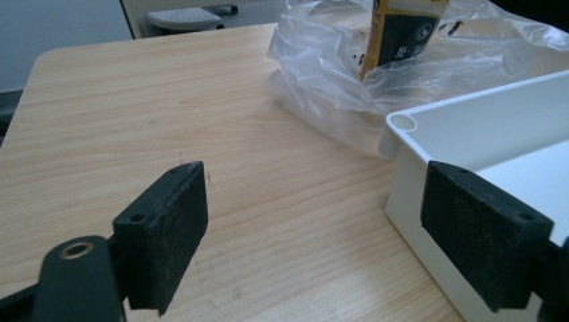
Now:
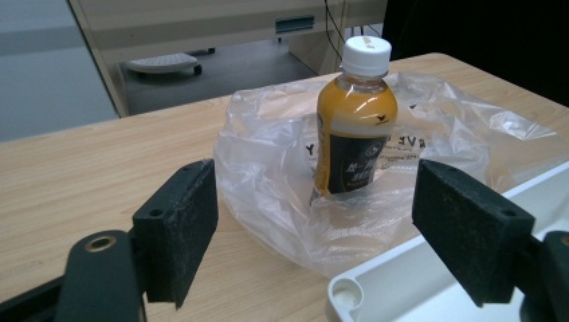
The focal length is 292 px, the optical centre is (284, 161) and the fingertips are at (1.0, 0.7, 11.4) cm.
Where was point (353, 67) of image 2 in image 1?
out of view
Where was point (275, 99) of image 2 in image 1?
[323, 13]
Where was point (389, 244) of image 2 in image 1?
[439, 97]
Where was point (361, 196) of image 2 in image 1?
[413, 64]
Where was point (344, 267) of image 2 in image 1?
[398, 108]
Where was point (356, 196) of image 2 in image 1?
[407, 64]
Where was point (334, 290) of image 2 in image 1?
[392, 120]
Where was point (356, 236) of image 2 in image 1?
[409, 91]
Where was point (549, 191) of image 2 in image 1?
out of view
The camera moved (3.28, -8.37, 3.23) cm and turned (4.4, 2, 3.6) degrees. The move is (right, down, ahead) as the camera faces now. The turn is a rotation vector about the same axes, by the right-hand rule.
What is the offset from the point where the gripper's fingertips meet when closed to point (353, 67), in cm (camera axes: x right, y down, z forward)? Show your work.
In image 1: out of view, so can't triangulate
Depth ≈ 18.4 cm
Right of the camera = (x - centre x) * depth / focal length = (353 - 284) * 18.4 / 292 = 4.3 cm
Down from the camera = (y - centre y) * depth / focal length = (67 - 161) * 18.4 / 292 = -5.9 cm
Offset = (right, down, depth) - fingertips = (4.3, -5.9, 18.4) - (1.0, 0.7, 11.4) = (3.3, -6.6, 7.0) cm
Is that point where the fingertips would close? no
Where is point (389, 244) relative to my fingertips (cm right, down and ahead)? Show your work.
In image 1: (439, 97)
Lens distortion: small
Corrected for the turn = (439, 97) rotated by (-4.4, -2, -3.6) degrees = (421, 112)
Shift in y = 112 - 244 = -132 px
Pixels from centre = 112 - 161 = -49 px
Depth = (focal length * move down - pixels from centre * move ahead) / shift = (292 * (-8.37) - (-49) * 3.23) / (-132) = (-2444.04 - (-158.27)) / (-132) = -2285.77 / (-132) = 17.3 cm
Right of the camera = (x - centre x) * depth / focal length = (389 - 284) * 17.3 / 292 = 6.2 cm
Down from the camera = (y - centre y) * depth / focal length = (244 - 161) * 17.3 / 292 = 4.9 cm
Offset = (right, down, depth) - fingertips = (6.2, 4.9, 17.3) - (1.0, 0.7, 11.4) = (5.2, 4.2, 5.9) cm
Is that point where the fingertips would close? no
